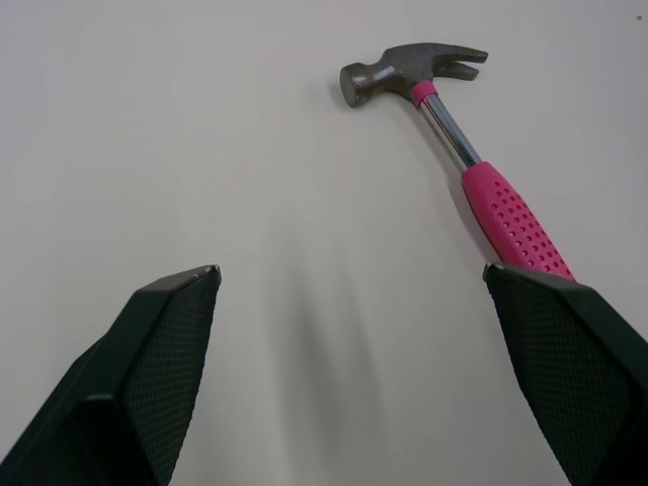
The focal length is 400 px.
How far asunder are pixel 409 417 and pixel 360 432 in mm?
18

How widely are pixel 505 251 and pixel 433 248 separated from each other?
29 mm

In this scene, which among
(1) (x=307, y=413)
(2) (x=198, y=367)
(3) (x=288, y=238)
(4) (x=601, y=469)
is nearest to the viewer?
(4) (x=601, y=469)

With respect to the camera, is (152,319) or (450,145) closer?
(152,319)

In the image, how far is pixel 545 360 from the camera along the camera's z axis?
0.246 ft

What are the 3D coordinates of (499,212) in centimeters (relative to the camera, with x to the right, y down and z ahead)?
(7.6, -1.4, 16.7)

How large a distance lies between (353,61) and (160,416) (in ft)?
0.67

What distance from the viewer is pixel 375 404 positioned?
0.481ft

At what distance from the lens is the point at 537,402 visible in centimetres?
7.8

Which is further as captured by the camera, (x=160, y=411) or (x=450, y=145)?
(x=450, y=145)

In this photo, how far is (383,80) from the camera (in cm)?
19.7

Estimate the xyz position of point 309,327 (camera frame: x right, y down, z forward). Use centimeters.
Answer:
(-0.4, 3.3, 16.0)

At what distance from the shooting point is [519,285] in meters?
0.08

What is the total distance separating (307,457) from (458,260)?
0.322ft

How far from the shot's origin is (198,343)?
0.09 meters

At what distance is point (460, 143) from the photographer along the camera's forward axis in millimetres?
185

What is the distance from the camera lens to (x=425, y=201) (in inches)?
7.18
